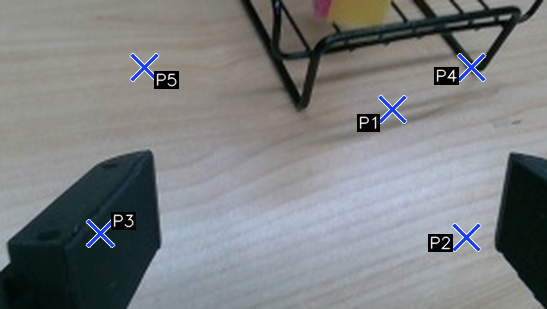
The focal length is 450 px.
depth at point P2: 186 millimeters
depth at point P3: 76 millimeters
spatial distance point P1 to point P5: 121 millimeters
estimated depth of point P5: 215 millimeters
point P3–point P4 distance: 226 millimeters
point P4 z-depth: 245 millimeters
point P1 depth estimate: 221 millimeters
